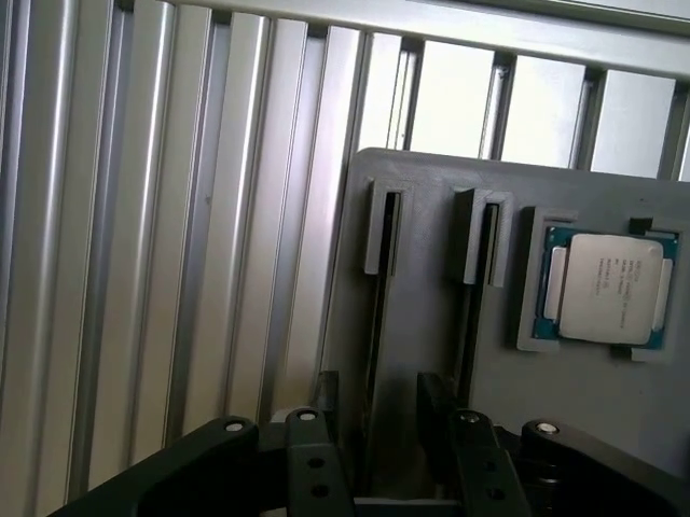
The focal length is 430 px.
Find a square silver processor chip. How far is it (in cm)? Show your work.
Location: (615, 269)
Edges: (603, 342), (618, 236)
Size in pixels = √((618 − 603)² + (342 − 236)²) = 107 px
Real size ≈ 4.2 cm
Distance = focal length × real size ÷ size in pixels = 430 × 4.2 ÷ 107 = 16.9 cm
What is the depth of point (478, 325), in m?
0.16
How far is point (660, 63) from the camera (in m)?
0.18
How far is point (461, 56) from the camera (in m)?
0.18
